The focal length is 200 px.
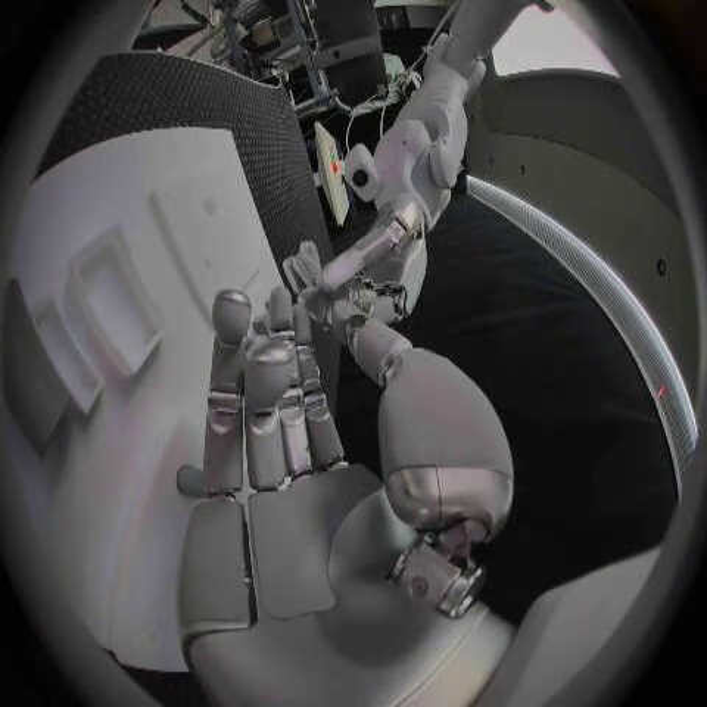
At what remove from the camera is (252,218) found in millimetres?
230

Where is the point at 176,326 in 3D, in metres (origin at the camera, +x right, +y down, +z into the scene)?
(-0.136, -0.016, 0.119)

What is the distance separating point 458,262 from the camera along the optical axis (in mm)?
1377

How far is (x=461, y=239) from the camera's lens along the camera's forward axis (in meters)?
1.593

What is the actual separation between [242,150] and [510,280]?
160.9 cm

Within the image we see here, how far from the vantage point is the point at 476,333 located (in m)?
0.947

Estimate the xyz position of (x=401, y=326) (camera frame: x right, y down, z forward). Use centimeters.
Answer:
(30.0, -11.9, 109.1)

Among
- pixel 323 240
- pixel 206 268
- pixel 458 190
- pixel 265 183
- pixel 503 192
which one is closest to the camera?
pixel 206 268

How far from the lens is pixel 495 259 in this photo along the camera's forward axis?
4.221 feet

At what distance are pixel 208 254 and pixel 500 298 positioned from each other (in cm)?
144.2

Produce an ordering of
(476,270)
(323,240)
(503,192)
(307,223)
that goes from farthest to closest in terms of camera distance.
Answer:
(503,192) → (476,270) → (323,240) → (307,223)

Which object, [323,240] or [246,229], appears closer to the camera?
[246,229]

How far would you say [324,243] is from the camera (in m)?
0.590

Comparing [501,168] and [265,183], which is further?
[501,168]

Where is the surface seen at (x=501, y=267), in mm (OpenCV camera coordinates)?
(1195, -533, 1215)

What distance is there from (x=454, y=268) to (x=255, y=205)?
58.91 inches

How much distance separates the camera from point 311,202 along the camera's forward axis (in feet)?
1.622

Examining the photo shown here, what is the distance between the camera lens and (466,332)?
97.4cm

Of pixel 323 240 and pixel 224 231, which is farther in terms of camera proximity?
pixel 323 240

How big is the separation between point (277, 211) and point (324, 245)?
295mm

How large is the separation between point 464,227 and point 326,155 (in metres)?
1.560

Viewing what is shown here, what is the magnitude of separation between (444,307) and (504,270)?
668mm

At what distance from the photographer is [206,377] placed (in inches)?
5.79
